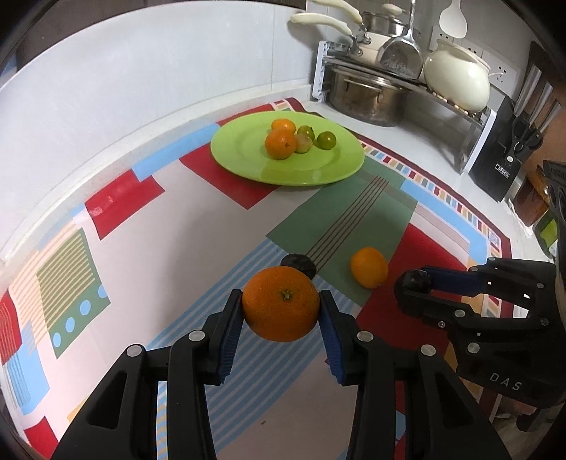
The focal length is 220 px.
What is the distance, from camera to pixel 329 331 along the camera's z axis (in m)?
0.090

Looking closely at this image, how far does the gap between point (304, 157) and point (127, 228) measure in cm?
24.3

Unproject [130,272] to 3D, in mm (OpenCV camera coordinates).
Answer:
(-145, 32, 173)

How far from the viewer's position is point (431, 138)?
425 mm

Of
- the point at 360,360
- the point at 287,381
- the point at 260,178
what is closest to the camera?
the point at 360,360

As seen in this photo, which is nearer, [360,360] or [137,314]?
[360,360]

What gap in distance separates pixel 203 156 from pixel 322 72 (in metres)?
0.358

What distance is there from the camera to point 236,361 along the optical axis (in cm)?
13.9

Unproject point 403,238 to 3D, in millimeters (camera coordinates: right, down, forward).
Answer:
(136, -2, 214)

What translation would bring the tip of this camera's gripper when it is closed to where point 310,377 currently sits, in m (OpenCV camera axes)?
(0.022, 0.064, 0.003)

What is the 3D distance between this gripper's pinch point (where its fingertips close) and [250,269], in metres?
0.061

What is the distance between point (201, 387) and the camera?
5.5cm

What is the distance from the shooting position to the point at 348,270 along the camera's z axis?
0.617 feet

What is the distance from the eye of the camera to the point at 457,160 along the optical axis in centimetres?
37.5

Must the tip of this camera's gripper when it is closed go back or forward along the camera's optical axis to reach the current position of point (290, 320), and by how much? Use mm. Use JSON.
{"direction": "back", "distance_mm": 34}

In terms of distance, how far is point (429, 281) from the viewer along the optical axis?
13.0 cm

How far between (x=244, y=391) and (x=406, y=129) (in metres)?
0.594

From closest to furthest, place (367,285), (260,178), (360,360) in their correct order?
(360,360), (367,285), (260,178)

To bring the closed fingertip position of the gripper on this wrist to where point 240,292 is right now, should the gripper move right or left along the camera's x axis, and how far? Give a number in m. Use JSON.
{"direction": "left", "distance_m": 0.021}

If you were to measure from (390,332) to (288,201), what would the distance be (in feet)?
0.546

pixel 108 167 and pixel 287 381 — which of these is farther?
pixel 108 167

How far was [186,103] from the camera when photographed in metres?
0.266

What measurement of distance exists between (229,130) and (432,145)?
0.455 metres

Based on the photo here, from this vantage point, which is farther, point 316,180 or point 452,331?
point 316,180

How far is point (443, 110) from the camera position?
15.37 inches

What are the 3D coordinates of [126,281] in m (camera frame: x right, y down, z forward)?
(-0.148, 0.039, 0.167)

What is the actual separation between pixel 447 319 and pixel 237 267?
0.539 feet
